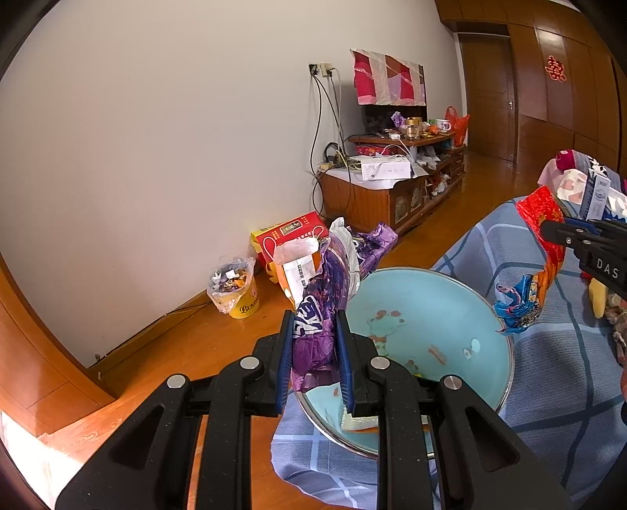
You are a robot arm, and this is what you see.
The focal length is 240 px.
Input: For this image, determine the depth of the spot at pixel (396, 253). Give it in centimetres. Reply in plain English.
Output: It's about 129.8 centimeters away.
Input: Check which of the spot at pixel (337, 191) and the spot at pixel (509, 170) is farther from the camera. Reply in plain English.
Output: Probably the spot at pixel (509, 170).
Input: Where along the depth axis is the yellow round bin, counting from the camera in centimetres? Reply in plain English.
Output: Approximately 100.6 centimeters.
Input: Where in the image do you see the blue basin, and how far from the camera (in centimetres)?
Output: (439, 297), 27.4 centimeters
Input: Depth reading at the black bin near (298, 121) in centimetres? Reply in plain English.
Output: There isn't a black bin in this view.
